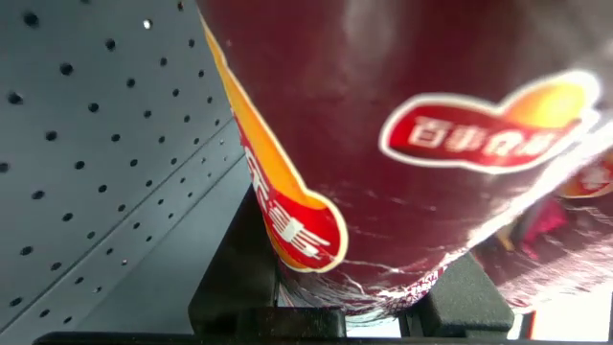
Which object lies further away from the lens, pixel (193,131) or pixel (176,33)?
pixel (193,131)

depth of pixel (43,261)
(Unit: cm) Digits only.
18.4

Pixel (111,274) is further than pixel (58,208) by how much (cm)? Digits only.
5.9

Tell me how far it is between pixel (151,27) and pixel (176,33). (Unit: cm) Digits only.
1.7

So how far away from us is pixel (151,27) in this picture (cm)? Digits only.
17.6

